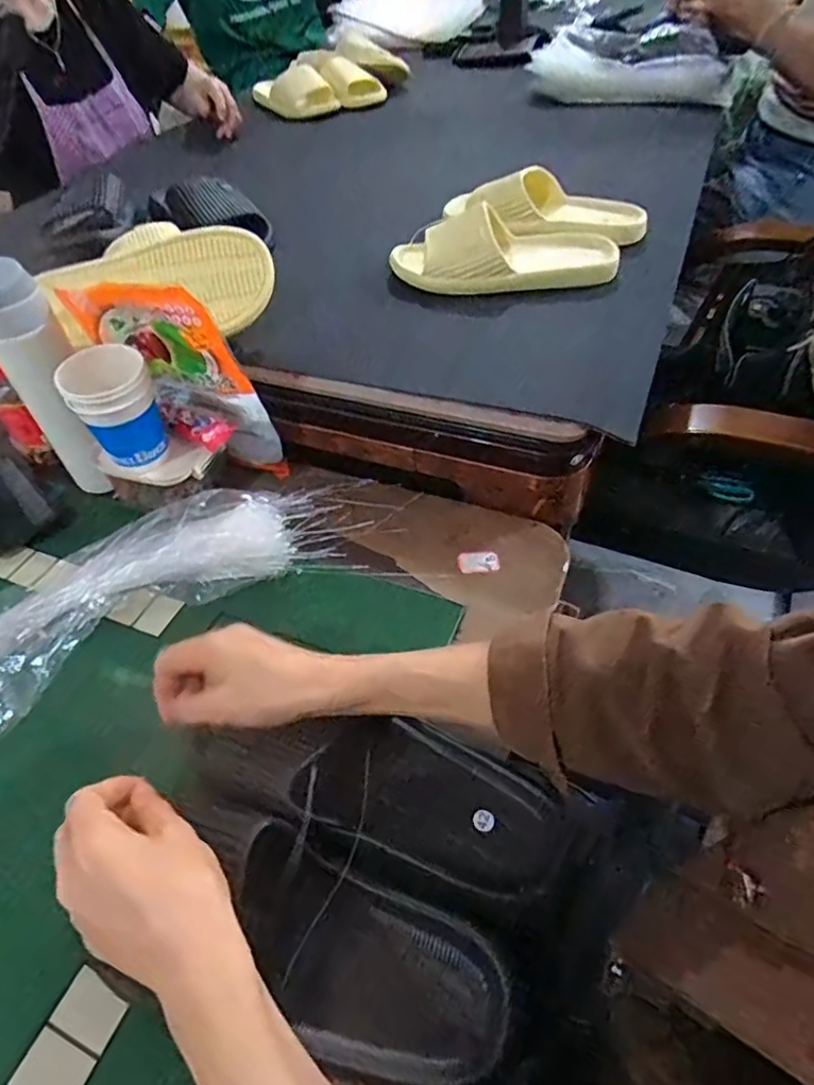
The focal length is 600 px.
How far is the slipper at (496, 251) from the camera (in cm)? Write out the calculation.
Edge pixels: (389, 260), (617, 244)
True size across the line of sight ≈ 25.2 cm
Size in pixels = √((617 − 389)² + (260 − 244)²) = 229 px
Distance = focal length × true size / size in pixels = 600 × 25.2 / 229 = 66.0 cm
